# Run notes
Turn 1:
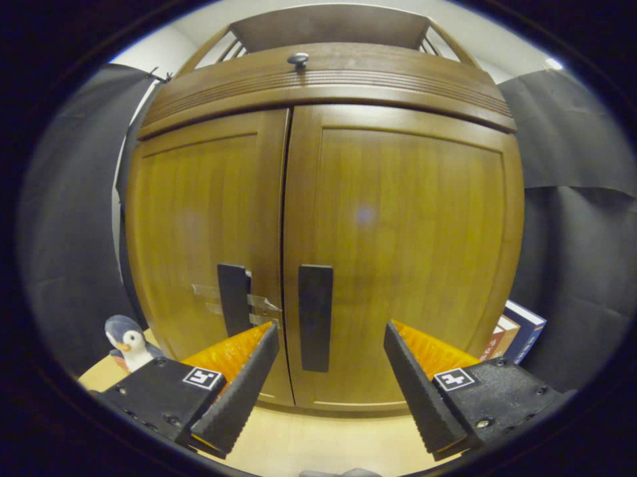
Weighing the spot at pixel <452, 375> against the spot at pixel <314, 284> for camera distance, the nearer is the spot at pixel <452, 375>.
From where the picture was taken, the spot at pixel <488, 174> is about 169 mm away.
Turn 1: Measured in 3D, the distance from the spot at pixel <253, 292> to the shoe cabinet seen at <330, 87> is 275 mm.
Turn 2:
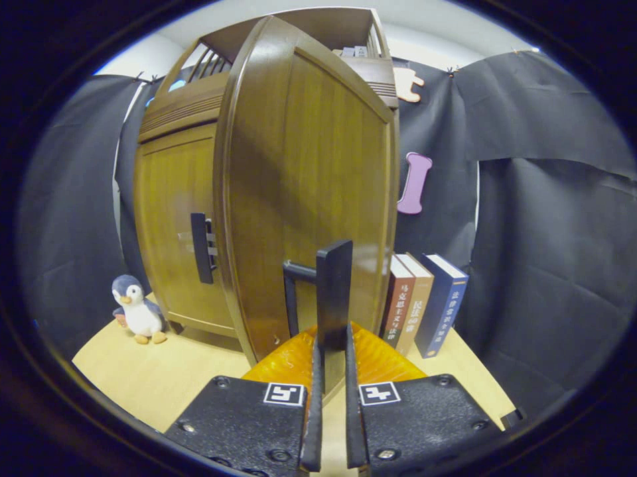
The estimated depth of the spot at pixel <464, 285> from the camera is 346 mm.
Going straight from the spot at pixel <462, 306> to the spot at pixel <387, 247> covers 972 mm.
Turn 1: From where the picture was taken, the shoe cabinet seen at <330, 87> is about 176 mm away.
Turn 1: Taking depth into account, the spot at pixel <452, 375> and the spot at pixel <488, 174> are 225 mm apart.
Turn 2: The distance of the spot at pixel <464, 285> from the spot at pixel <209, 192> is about 527 mm.
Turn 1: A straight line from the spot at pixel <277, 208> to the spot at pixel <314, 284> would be 92 mm long.
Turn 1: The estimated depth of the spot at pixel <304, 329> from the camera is 190 mm.
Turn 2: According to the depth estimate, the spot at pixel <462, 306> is 906 mm from the camera.
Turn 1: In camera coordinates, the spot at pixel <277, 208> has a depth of 208 mm.
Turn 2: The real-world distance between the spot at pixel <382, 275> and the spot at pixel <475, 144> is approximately 938 mm.
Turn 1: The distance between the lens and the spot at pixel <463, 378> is 56 mm.
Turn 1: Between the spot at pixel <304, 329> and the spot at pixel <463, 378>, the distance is 157 mm.
